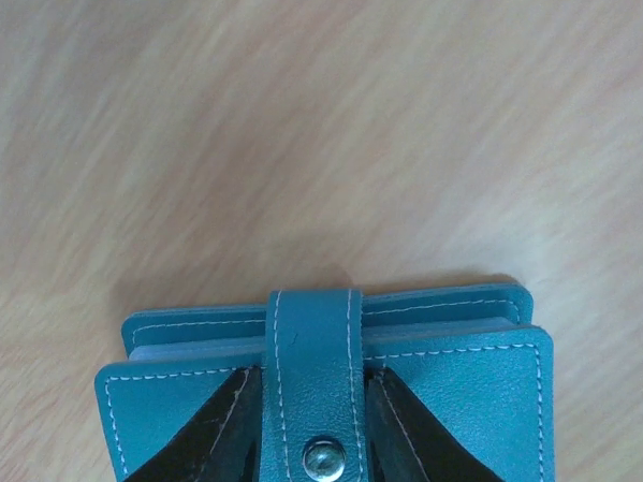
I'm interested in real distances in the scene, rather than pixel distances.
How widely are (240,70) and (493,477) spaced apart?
0.09 metres

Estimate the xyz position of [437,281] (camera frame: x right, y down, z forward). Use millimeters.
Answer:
(29, 10, 107)

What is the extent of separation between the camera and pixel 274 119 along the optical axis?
0.321ft

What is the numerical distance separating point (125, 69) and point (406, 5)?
0.07 m

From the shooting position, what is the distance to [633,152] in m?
0.10

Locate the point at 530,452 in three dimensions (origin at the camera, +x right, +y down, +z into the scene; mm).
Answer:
(47, 47, 95)

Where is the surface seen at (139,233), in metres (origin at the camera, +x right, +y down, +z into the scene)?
(-0.046, -0.002, 0.106)

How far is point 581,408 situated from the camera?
115mm

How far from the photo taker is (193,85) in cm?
9.6

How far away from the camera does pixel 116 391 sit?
0.10m

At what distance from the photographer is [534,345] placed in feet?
0.30

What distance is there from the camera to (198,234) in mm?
105

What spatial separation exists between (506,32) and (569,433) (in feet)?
0.35

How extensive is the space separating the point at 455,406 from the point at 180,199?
0.263 ft

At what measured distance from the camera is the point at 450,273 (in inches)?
4.18

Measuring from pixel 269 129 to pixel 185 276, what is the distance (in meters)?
0.04

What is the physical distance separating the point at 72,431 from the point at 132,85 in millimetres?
101

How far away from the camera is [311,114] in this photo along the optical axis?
0.10 meters

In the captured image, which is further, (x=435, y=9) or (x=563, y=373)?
(x=563, y=373)
